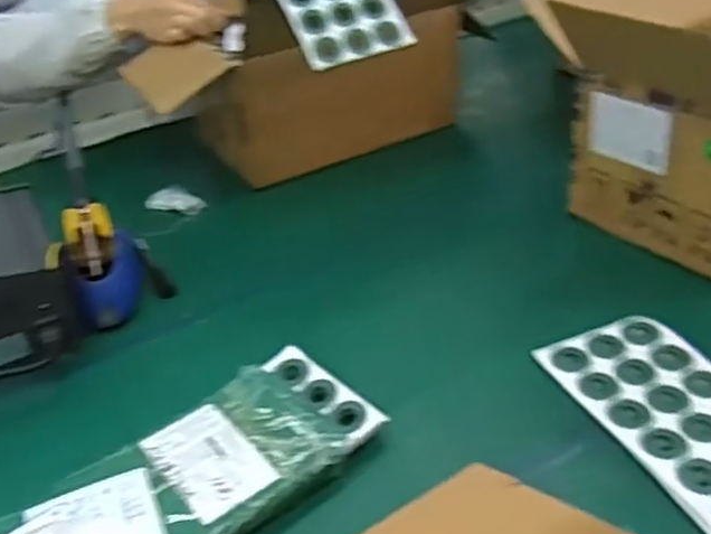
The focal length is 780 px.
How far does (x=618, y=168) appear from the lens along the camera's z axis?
29.44 inches

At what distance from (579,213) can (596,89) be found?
0.140 meters

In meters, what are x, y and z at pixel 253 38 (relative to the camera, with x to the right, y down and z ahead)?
(-0.108, -0.240, 0.804)

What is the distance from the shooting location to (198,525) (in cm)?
50.4

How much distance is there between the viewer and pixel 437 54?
939 mm

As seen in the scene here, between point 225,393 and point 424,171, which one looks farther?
point 424,171

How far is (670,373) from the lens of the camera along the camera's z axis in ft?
2.028

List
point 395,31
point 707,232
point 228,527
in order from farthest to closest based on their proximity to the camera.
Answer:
1. point 395,31
2. point 707,232
3. point 228,527

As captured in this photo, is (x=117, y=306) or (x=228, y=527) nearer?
(x=228, y=527)

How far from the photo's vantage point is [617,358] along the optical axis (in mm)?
644

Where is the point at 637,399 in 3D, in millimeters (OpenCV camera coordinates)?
(209, 98, 602)

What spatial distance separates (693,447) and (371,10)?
1.599 feet

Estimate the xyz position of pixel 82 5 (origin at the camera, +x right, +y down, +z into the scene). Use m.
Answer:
(-0.345, -0.330, 0.948)

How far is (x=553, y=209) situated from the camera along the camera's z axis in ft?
2.808

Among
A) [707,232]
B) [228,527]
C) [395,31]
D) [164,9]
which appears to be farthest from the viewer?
[164,9]

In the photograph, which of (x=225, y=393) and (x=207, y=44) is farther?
(x=207, y=44)

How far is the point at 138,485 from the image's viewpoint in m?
0.531

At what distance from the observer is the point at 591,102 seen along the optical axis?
0.736 meters

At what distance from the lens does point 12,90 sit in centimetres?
99.0

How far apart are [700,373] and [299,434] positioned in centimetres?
31.1

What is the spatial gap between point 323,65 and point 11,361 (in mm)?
394

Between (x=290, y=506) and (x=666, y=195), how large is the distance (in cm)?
43.6

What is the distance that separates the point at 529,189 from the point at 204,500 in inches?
20.77
